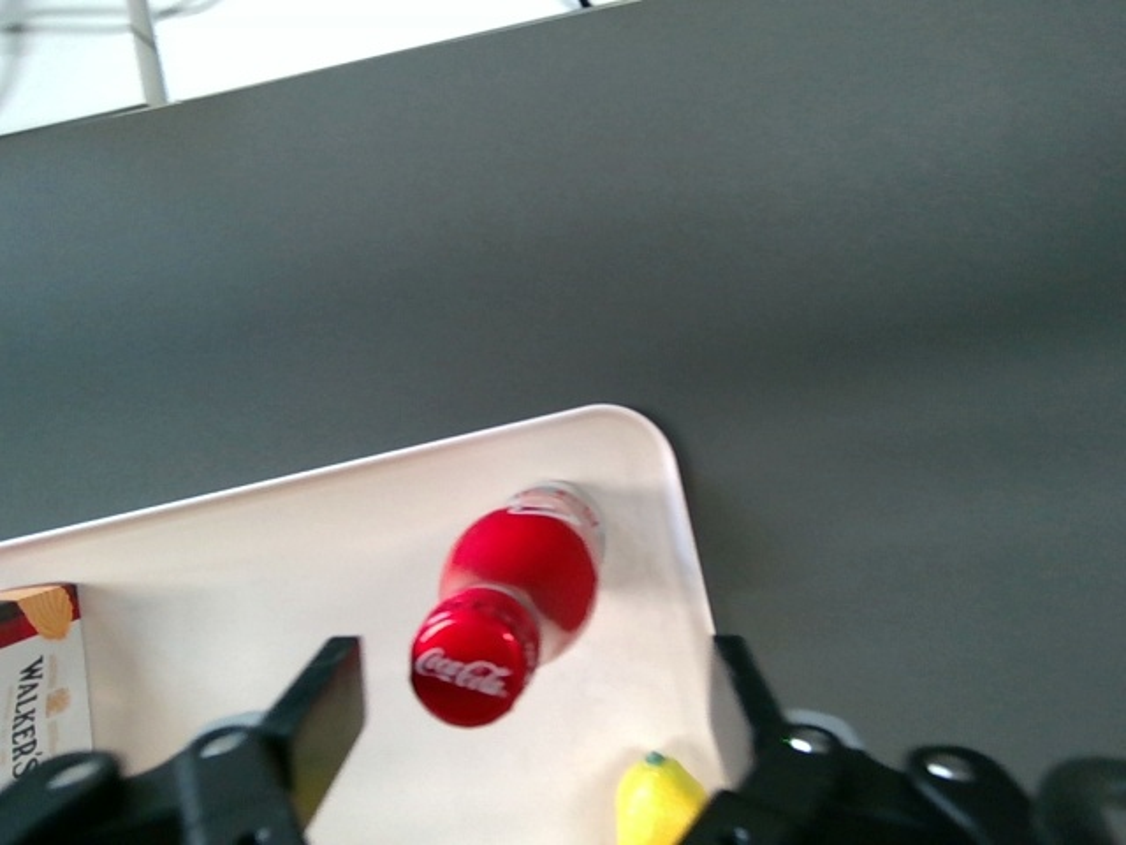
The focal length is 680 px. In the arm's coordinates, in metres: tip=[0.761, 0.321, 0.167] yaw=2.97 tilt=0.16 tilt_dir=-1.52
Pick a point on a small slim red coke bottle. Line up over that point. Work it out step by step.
Small slim red coke bottle: at (509, 609)
Going straight down, the gripper lands at: (528, 656)
Offset right in the picture ~ -0.005 m
Offset up in the picture ~ 0.010 m
Picture right, in the arm's axes = (cos(yaw), sin(yaw)) = (cos(2.97), sin(2.97)) = (-0.985, 0.171)
Picture up, in the arm's axes = (-sin(yaw), cos(yaw)) = (-0.171, -0.985)
Move = offset right * picture right + offset up * picture up = -0.005 * (-0.985, 0.171) + 0.010 * (-0.171, -0.985) = (0.003, -0.011) m
Target = tip + move = (0.761, 0.321) + (0.003, -0.011) = (0.764, 0.310) m
Distance to move = sqrt(0.003**2 + (-0.011)**2) = 0.011 m
Lined up before the move (within 0.02 m)? 0.011 < 0.02, so yes
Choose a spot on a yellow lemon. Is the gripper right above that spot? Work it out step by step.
Yellow lemon: at (657, 803)
Going straight down, the gripper lands at: (528, 656)
Offset right in the picture ~ 0.038 m
Offset up in the picture ~ -0.106 m
Picture right, in the arm's axes = (cos(yaw), sin(yaw)) = (cos(2.97), sin(2.97)) = (-0.985, 0.171)
Picture up, in the arm's axes = (-sin(yaw), cos(yaw)) = (-0.171, -0.985)
Move = offset right * picture right + offset up * picture up = 0.038 * (-0.985, 0.171) + (-0.106) * (-0.171, -0.985) = (-0.019, 0.111) m
Target = tip + move = (0.761, 0.321) + (-0.019, 0.111) = (0.742, 0.432) m
Distance to move = sqrt((-0.019)**2 + 0.111**2) = 0.113 m
Lined up (within 0.02 m)? 0.113 >= 0.02, so no
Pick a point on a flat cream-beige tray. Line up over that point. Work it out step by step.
Flat cream-beige tray: at (264, 548)
Going straight down, the gripper lands at: (528, 656)
Offset right in the picture ~ -0.149 m
Offset up in the picture ~ 0.001 m
Picture right, in the arm's axes = (cos(yaw), sin(yaw)) = (cos(2.97), sin(2.97)) = (-0.985, 0.171)
Picture up, in the arm's axes = (-sin(yaw), cos(yaw)) = (-0.171, -0.985)
Move = offset right * picture right + offset up * picture up = -0.149 * (-0.985, 0.171) + 0.001 * (-0.171, -0.985) = (0.147, -0.026) m
Target = tip + move = (0.761, 0.321) + (0.147, -0.026) = (0.908, 0.295) m
Distance to move = sqrt(0.147**2 + (-0.026)**2) = 0.149 m
Lined up before the move (within 0.02 m)? 0.149 >= 0.02, so no
